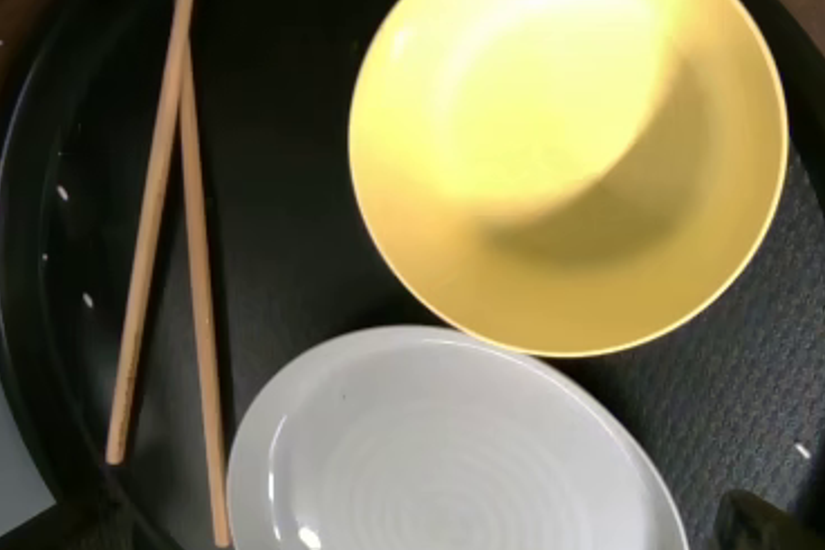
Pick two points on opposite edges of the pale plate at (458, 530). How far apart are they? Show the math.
Real size ~ 17.8 cm
Edge pixels: (229, 497), (669, 493)
Size in pixels = sqrt((669 - 229)**2 + (497 - 493)**2) = 440 px
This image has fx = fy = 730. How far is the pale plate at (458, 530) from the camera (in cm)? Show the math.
Distance = focal length * real size / size in pixels = 730 * 17.8 / 440 = 29.5 cm
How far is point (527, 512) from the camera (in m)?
0.281
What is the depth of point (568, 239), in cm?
24.8
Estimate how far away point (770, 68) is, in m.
0.179
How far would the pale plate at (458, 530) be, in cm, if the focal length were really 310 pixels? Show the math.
Distance = focal length * real size / size in pixels = 310 * 17.8 / 440 = 12.5 cm
